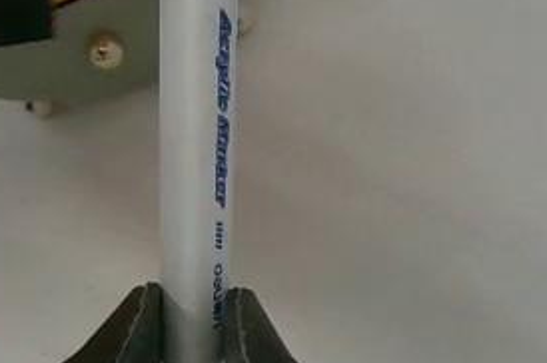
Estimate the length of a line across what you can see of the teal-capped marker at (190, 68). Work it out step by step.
Physical span: about 1.2 cm
Edge pixels: (160, 68), (234, 69)
Span in pixels = sqrt((234 - 160)^2 + (69 - 68)^2) = 74 px
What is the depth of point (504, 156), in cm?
41.6
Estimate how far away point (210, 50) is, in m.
0.125
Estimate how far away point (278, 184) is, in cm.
46.0
